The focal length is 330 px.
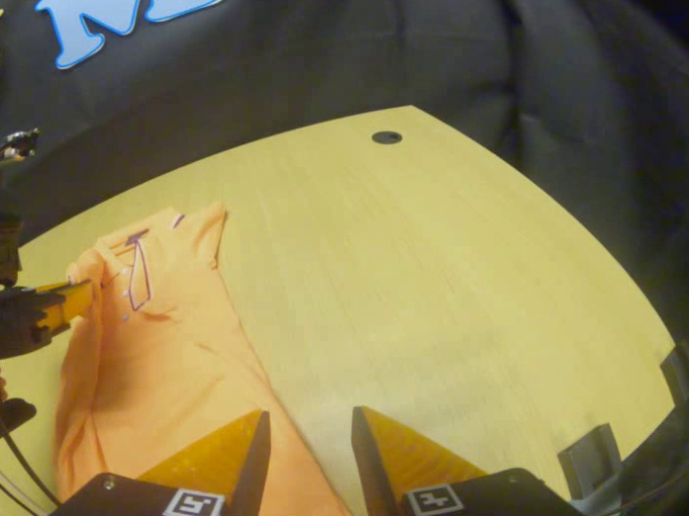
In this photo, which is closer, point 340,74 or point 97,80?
point 97,80

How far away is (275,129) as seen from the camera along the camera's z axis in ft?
1.962

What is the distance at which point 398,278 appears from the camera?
0.301 metres

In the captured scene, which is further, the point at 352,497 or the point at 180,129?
the point at 180,129

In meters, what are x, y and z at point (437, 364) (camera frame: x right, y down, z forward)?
(0.076, 0.095, 0.233)

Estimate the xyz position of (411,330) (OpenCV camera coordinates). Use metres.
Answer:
(0.058, 0.069, 0.260)

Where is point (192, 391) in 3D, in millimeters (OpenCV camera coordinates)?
(-134, 137, 236)

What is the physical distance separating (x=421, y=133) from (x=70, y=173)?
0.719m

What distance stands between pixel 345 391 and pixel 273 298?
0.427 feet

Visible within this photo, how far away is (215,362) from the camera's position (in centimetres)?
25.7

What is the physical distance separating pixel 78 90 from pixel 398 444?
731 millimetres

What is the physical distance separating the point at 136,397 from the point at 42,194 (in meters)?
0.625

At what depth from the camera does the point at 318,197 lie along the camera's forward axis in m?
0.421

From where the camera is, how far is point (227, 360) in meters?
0.257

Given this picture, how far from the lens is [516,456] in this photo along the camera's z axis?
0.165 metres

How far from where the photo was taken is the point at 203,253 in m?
0.359

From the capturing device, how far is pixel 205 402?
0.229 metres

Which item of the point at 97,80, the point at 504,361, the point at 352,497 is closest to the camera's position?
the point at 352,497

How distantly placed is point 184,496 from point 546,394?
0.256 m

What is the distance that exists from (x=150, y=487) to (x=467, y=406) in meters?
0.218

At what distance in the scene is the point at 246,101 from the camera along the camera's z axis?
0.532 meters

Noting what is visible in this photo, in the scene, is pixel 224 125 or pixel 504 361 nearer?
pixel 504 361

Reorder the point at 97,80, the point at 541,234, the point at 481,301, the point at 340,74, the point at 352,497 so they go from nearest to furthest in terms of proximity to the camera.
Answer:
1. the point at 352,497
2. the point at 481,301
3. the point at 541,234
4. the point at 97,80
5. the point at 340,74
